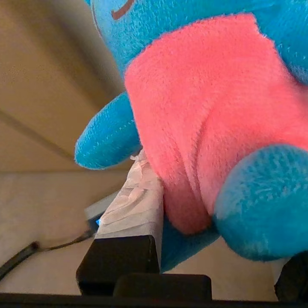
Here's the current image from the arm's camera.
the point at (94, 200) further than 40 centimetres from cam Yes.
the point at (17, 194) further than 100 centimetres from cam No.
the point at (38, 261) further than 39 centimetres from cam Yes.
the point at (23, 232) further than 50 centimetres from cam Yes.
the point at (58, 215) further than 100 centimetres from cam No.
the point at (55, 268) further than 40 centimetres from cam Yes.
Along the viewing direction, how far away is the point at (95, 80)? About 41 centimetres.
